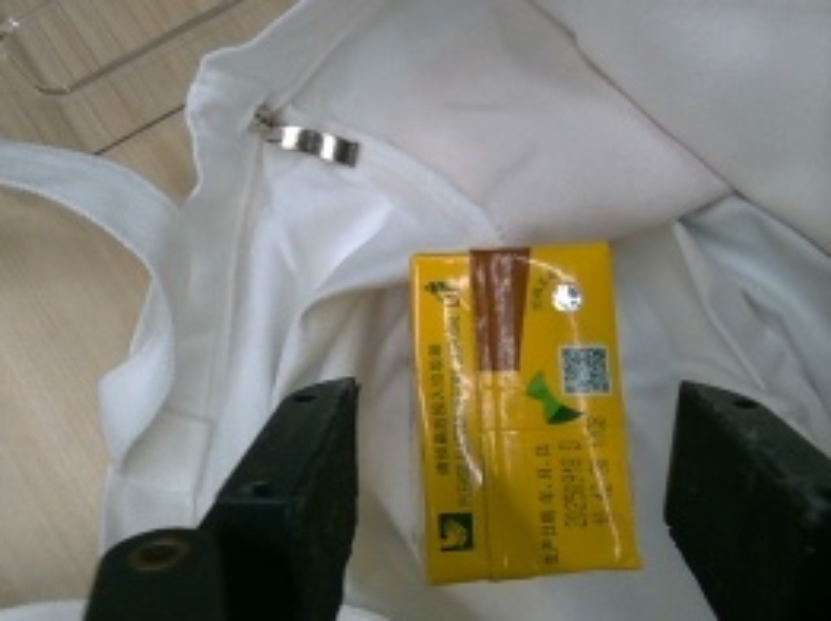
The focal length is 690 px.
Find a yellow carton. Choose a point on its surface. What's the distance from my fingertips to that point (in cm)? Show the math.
Where the fingertips would meet: at (500, 433), depth ≈ 11.2 cm
Yellow carton: at (528, 502), depth ≈ 12.6 cm
Forward = object depth - fingertip depth = 12.6 - 11.2 = 1.4 cm
Right of the fingertips ≈ 0.6 cm
Down from the fingertips ≈ 1.4 cm
Distance = sqrt(forward^2 + right^2 + down^2) = sqrt(1.4^2 + 0.6^2 + 1.4^2) = 2.1 cm
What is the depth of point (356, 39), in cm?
21.5
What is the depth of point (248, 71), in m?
0.200
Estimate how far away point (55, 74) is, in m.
0.244
